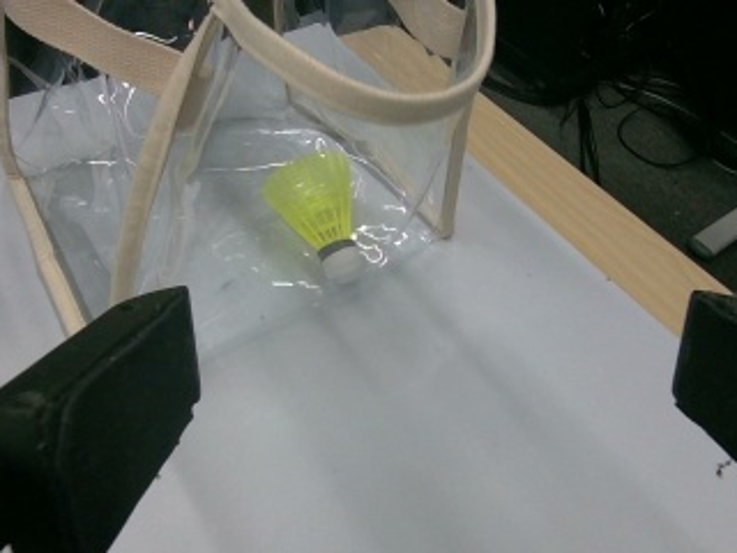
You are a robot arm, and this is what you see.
> What distance is the spot at pixel 611,367 from the camera at in inches? Return JSON.
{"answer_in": 12.3}
> Who is nearer to the camera, the spot at pixel 150,489 or the spot at pixel 323,54? Return JSON.
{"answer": "spot at pixel 150,489"}
> How long would a straight line from the spot at pixel 523,478 to the spot at pixel 420,164 be in inches? Return JSON.
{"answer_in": 9.7}
> In this photo, does the spot at pixel 143,240 lie less than 20 inches from the point the shot was taken from? Return JSON.
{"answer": true}
> what is distance of the spot at pixel 240,167 to the camera
Answer in inches. Return JSON.
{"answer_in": 15.6}
> how far between the spot at pixel 611,367 and the spot at pixel 143,240
Answer in inches. Return JSON.
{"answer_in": 11.0}
> How far away does the spot at pixel 523,478 sit from the point where this was shot in inches? Return JSON.
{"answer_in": 10.6}
